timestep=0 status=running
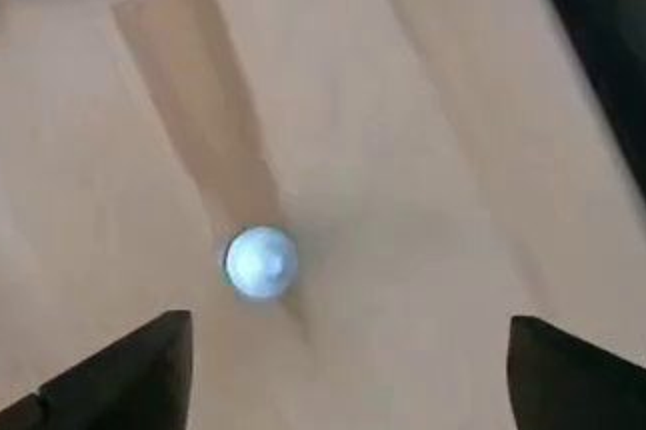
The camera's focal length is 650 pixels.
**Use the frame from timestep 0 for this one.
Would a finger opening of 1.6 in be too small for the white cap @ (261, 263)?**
nope

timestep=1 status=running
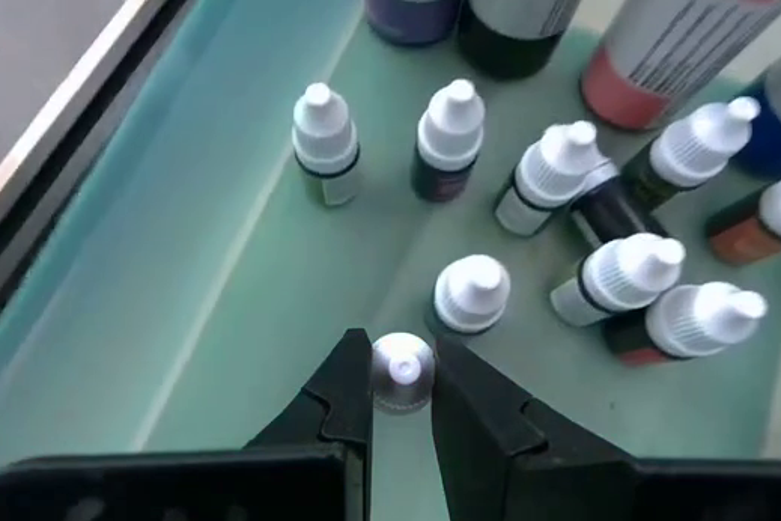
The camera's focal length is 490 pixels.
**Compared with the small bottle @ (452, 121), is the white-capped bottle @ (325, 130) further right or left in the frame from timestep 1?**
left

